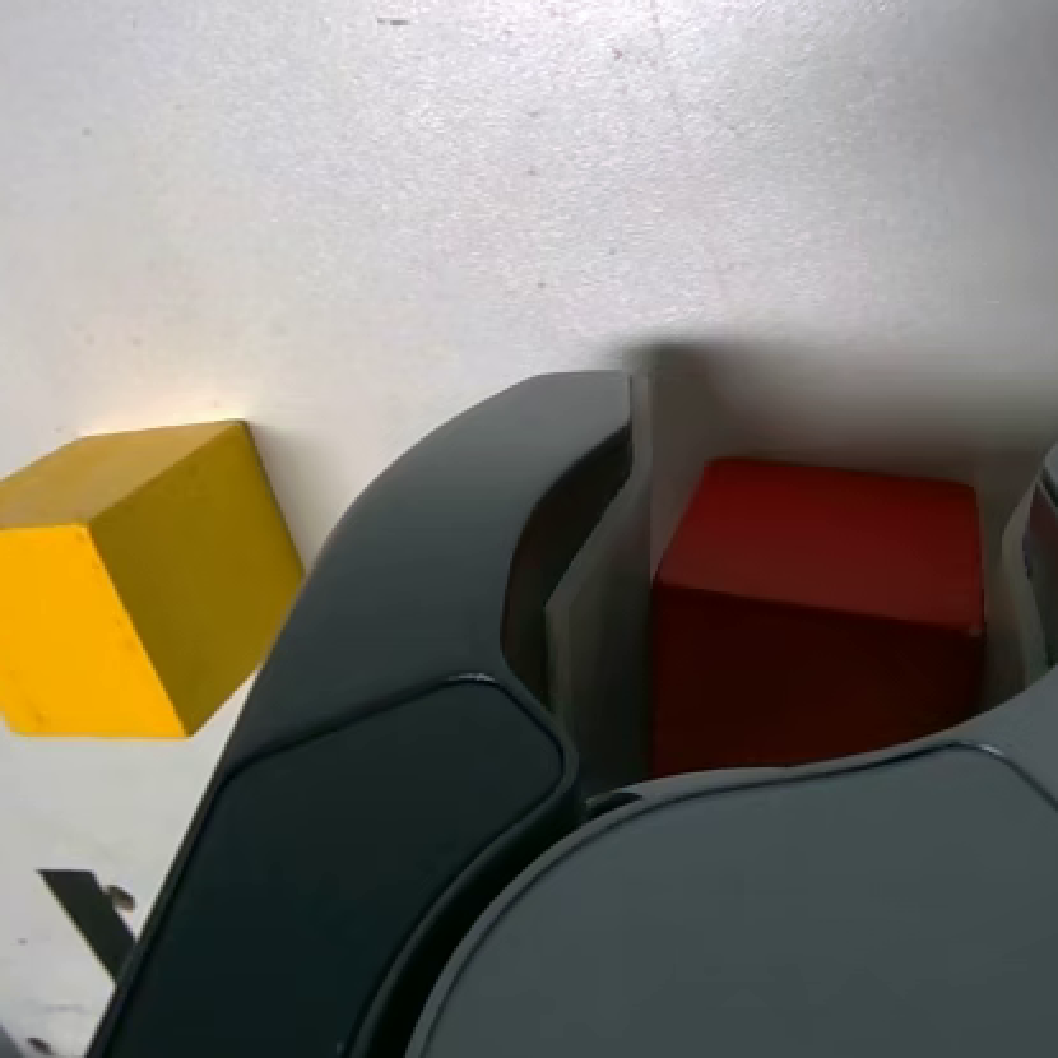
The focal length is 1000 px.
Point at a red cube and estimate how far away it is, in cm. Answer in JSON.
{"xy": [817, 597], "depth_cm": 11.6}
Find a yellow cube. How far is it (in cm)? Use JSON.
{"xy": [115, 585], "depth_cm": 15.0}
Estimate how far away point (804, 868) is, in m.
0.060
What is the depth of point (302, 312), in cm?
16.2
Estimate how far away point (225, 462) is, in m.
0.171
